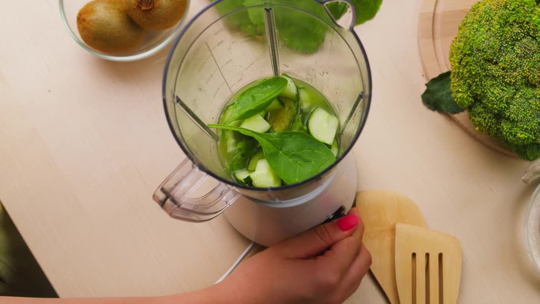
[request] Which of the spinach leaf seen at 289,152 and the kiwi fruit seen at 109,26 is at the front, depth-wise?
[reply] the spinach leaf
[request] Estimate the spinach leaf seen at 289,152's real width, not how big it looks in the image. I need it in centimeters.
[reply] 4.1cm
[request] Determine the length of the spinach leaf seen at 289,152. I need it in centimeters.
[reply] 10.5cm
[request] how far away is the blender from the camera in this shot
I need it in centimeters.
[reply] 59.2cm
